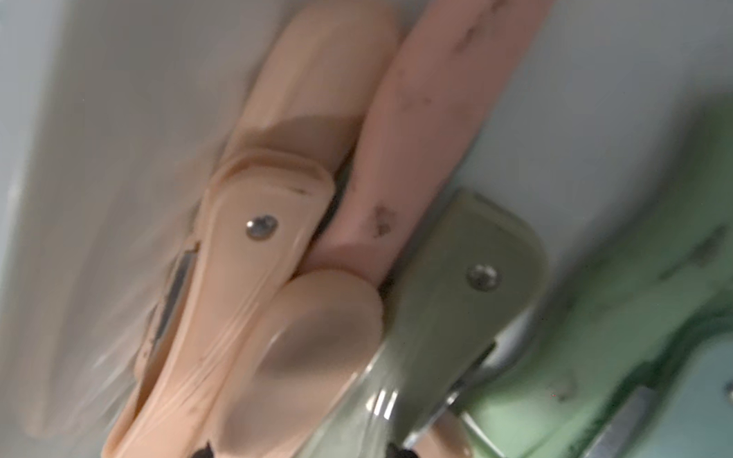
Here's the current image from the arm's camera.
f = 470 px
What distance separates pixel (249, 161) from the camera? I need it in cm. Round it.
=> 8 cm
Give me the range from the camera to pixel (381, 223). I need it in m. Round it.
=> 0.09 m
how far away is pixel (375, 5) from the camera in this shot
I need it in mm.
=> 75 mm
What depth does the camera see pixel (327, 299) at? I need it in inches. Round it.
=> 3 in
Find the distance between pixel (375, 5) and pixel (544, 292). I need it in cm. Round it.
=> 7 cm
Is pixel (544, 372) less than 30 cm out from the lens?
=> yep
